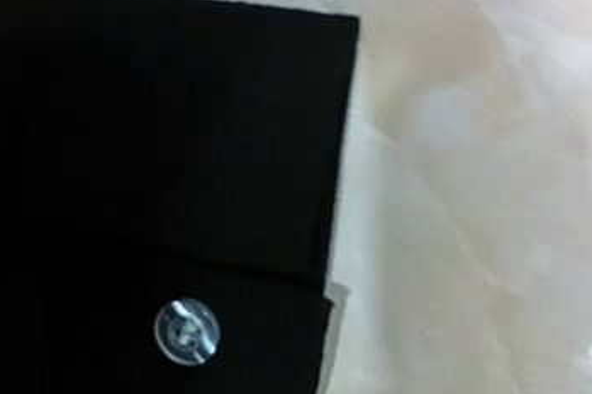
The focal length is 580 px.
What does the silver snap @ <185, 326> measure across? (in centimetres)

1.1 centimetres.

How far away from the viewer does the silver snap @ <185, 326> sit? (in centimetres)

9.7 centimetres.

